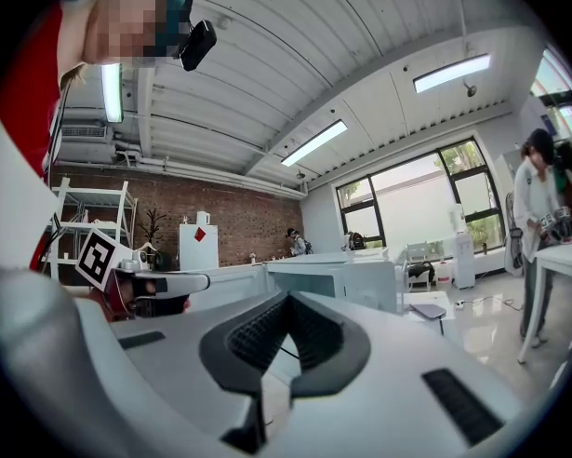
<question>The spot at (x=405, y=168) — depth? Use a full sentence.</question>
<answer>The distance from the camera to the spot at (x=405, y=168) is 2.2 m.</answer>
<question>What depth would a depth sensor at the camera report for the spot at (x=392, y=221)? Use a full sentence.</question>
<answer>The camera is separated from the spot at (x=392, y=221) by 2.5 m.</answer>
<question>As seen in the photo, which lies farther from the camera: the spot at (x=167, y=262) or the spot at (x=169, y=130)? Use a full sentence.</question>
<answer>In terms of distance to the camera, between the spot at (x=167, y=262) and the spot at (x=169, y=130) the larger belongs to the spot at (x=169, y=130).</answer>
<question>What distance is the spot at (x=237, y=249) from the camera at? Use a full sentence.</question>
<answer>The spot at (x=237, y=249) lies at roughly 2.6 m from the camera.</answer>
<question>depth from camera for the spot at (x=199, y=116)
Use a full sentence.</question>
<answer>The estimated depth of the spot at (x=199, y=116) from the camera is 1.4 m.</answer>
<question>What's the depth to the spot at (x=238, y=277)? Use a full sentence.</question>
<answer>From where the picture was taken, the spot at (x=238, y=277) is about 0.4 m away.</answer>
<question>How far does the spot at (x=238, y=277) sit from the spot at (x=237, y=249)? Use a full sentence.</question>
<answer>The estimated distance from the spot at (x=238, y=277) to the spot at (x=237, y=249) is 2.3 m.</answer>
